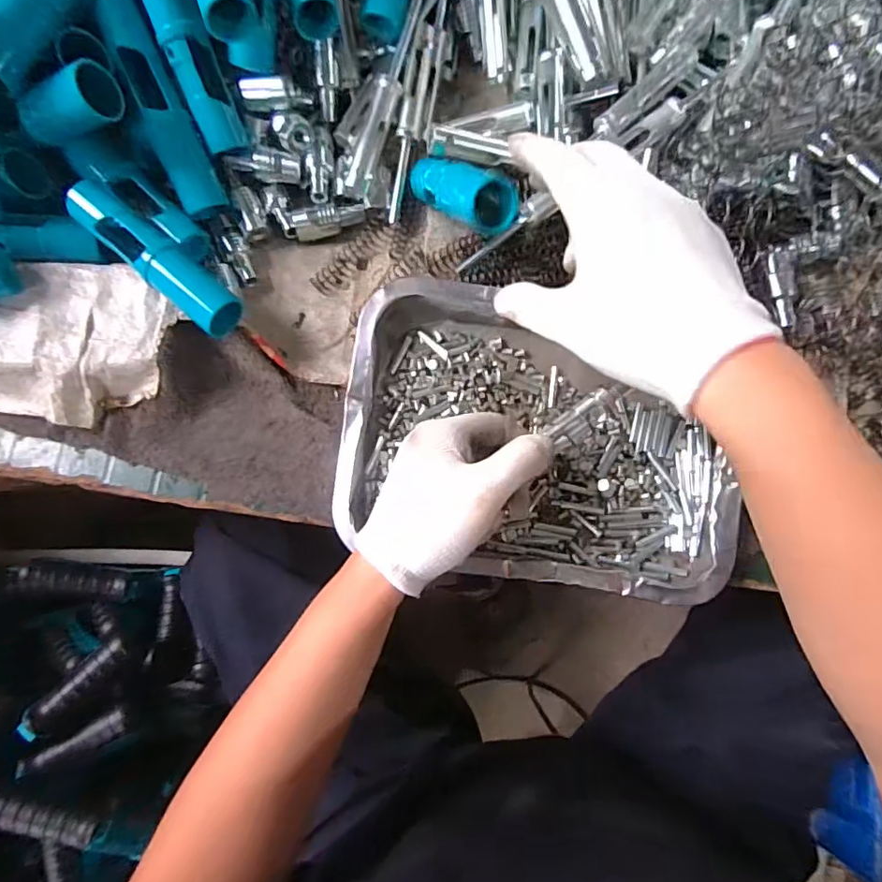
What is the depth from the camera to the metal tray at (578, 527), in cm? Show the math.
Opposite edges: (340, 430), (740, 494)
Actual size parallel to the image plane: about 26.8 cm
Apparent size = sqrt((740 - 340)^2 + (494 - 430)^2) = 405 px
Focal length: about 540 px
Depth = focal length * actual size / apparent size = 540 * 26.8 / 405 = 35.7 cm
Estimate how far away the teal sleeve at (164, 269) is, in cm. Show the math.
Opposite edges: (73, 186), (236, 327)
Actual size parallel to the image plane: about 14.0 cm
Apparent size = sqrt((236 - 73)^2 + (327 - 186)^2) = 216 px
Depth = focal length * actual size / apparent size = 540 * 14.0 / 216 = 35.0 cm
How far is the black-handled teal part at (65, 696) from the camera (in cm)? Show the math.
Opposite edges: (23, 739), (125, 648)
Actual size parallel to the image plane: about 12.2 cm
Apparent size = sqrt((125 - 23)^2 + (739 - 648)^2) = 137 px
Depth = focal length * actual size / apparent size = 540 * 12.2 / 137 = 48.1 cm
